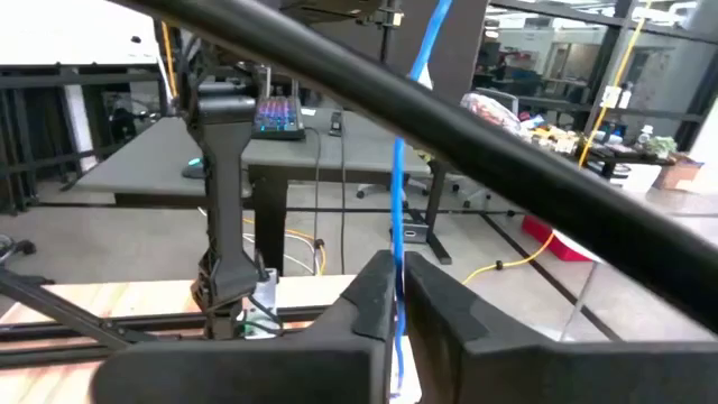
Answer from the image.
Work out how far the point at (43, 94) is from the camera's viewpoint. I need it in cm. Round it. Around 217cm
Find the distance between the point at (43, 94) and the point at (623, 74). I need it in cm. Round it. Around 495cm
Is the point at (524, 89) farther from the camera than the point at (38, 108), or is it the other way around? The point at (524, 89)
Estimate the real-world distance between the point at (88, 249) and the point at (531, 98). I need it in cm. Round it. Around 382cm
